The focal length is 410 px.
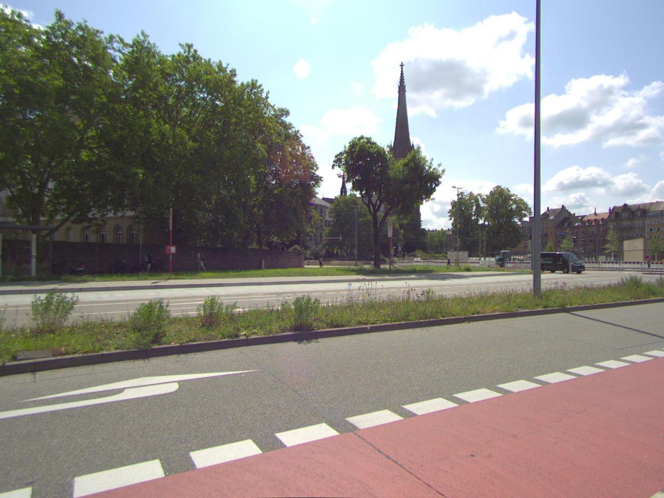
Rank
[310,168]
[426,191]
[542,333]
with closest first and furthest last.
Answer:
[542,333] → [426,191] → [310,168]

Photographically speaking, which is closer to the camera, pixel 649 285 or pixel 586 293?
pixel 586 293

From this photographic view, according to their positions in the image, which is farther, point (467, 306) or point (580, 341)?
point (467, 306)

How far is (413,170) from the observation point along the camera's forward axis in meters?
33.4

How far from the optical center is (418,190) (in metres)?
32.9

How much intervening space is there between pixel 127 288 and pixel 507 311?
1465 cm

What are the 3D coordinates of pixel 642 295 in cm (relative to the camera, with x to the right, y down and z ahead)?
(989, 144, 1364)

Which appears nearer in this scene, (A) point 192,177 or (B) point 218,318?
(B) point 218,318

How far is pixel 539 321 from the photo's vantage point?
9060mm

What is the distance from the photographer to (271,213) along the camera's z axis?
137ft

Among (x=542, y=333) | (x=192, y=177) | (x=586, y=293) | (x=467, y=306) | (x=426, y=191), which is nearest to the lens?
(x=542, y=333)

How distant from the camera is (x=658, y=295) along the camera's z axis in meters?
14.2

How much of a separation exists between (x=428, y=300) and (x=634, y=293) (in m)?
8.71

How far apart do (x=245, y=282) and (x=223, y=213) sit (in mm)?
19376

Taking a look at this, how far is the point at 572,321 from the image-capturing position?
893cm

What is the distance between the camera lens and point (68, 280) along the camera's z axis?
58.5 feet

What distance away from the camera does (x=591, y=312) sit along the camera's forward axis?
1050 centimetres

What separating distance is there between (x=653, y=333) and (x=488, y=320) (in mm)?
2865

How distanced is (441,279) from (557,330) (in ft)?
54.2

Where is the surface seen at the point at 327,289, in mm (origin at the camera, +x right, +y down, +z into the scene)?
(-221, 1625, 17120)

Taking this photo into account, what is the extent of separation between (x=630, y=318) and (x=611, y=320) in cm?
65

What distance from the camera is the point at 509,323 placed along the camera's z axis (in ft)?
28.3

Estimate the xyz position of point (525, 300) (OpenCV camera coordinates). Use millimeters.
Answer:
(4974, 1277, 10850)
